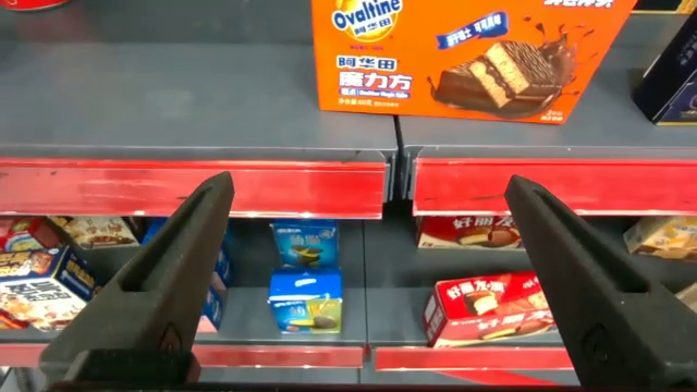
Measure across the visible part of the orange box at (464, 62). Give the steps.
Real size ~ 18.0 cm
Edges: (316, 62), (600, 62)
Apparent size = 600 - 316 = 284 px
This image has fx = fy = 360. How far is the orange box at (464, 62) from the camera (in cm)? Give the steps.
Depth = focal length * real size / apparent size = 360 * 18.0 / 284 = 22.8 cm
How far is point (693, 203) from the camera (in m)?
0.255
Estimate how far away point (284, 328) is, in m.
0.542
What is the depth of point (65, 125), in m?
0.257
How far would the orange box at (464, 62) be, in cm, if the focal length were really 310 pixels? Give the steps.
Depth = focal length * real size / apparent size = 310 * 18.0 / 284 = 19.6 cm
